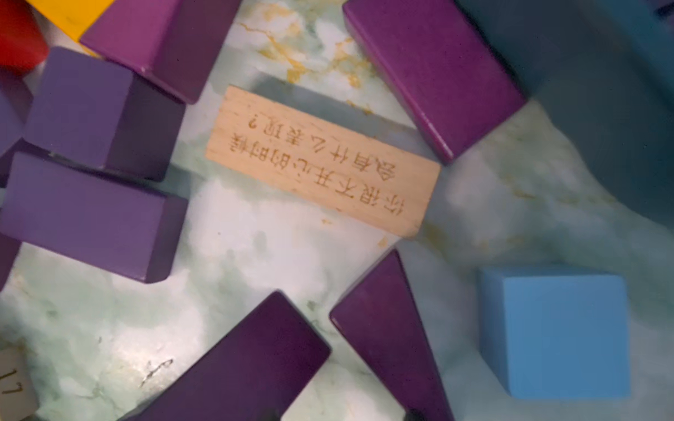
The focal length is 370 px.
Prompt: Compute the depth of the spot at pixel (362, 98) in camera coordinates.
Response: about 13.7 centimeters

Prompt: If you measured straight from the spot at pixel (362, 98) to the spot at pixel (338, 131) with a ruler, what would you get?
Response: about 2.2 centimeters

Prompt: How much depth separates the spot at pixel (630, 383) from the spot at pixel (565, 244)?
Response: about 3.1 centimeters

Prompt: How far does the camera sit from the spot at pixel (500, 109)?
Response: about 11.8 centimeters

